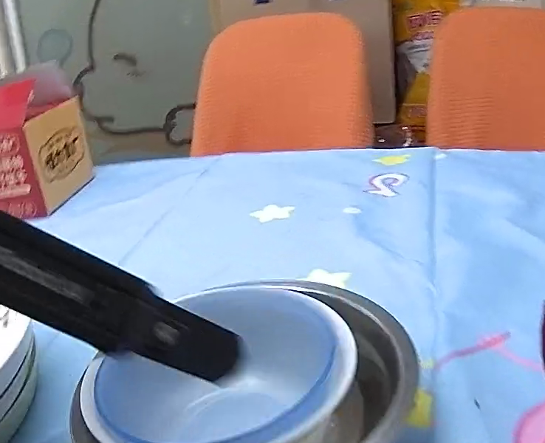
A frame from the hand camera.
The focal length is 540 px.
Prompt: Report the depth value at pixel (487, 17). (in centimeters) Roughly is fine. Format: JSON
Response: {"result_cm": 92}

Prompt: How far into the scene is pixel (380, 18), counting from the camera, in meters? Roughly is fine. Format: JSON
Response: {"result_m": 1.20}

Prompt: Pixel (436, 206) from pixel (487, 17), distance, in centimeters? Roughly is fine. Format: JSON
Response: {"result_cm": 67}

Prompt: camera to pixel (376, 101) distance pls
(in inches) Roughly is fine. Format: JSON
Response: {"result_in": 50}

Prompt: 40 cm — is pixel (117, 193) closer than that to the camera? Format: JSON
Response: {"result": false}

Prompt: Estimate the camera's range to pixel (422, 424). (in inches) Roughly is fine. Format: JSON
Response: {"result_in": 9}

